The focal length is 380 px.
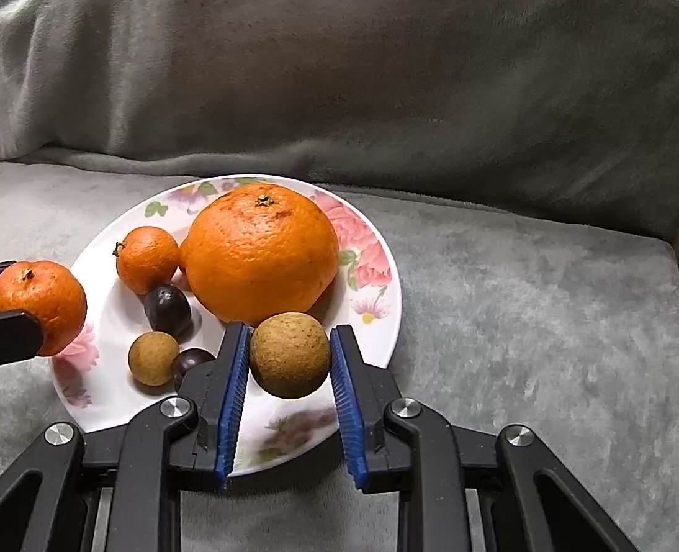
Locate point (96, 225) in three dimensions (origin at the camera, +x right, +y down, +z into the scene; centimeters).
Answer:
(-18.4, -3.6, 24.7)

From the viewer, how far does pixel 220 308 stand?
16.6 cm

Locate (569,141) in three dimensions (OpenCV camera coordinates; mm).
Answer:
(154, -82, 206)

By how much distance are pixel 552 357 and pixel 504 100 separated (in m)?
0.150

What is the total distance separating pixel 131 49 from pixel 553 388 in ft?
1.140

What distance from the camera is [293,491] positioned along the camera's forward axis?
141 millimetres

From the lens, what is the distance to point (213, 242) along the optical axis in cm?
15.8

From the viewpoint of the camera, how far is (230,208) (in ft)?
0.542

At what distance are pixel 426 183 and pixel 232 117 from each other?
0.148 m

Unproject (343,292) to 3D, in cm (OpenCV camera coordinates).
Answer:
(0.2, 0.8, 19.2)

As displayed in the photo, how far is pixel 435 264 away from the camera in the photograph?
222 mm

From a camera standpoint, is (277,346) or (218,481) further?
(277,346)

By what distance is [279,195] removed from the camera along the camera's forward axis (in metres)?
0.173

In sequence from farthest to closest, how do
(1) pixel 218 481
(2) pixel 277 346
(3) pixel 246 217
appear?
(3) pixel 246 217 → (2) pixel 277 346 → (1) pixel 218 481

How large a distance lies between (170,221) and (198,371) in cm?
15.2

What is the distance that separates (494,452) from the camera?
74 millimetres

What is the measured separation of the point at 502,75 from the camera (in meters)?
0.190

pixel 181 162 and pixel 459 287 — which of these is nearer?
pixel 459 287

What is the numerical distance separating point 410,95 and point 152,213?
0.588 feet

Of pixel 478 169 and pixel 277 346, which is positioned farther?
pixel 478 169

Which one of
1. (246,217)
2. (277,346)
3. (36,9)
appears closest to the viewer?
(277,346)

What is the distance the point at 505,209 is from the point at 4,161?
54.9cm

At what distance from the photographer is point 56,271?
11.6 centimetres
